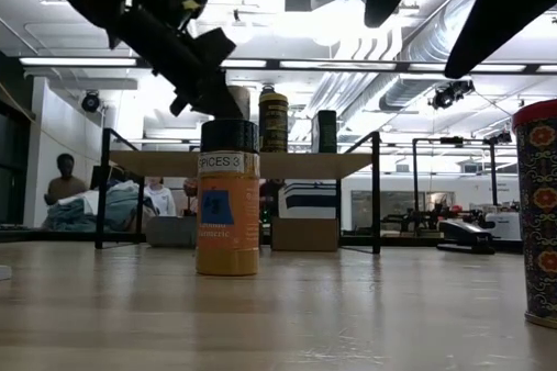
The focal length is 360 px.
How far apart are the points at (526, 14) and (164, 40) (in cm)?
40.3
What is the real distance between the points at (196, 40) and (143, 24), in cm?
7.4
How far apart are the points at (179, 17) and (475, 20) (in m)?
0.40
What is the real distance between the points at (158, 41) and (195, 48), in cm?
5.2
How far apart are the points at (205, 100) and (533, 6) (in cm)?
37.6
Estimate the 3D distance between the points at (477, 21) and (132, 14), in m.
0.41
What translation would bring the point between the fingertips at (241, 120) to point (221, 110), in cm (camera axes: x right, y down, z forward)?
-2.9, -0.9, -2.6
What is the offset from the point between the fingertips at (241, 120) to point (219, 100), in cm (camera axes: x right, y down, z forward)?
-3.3, -2.4, -2.6
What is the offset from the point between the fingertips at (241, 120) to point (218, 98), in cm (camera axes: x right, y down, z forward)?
-3.4, -2.7, -2.6
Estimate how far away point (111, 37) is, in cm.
47.6
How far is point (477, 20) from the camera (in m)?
0.21
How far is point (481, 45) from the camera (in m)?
0.20
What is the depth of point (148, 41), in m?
0.49
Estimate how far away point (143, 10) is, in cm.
48.2
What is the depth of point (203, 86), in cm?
50.4
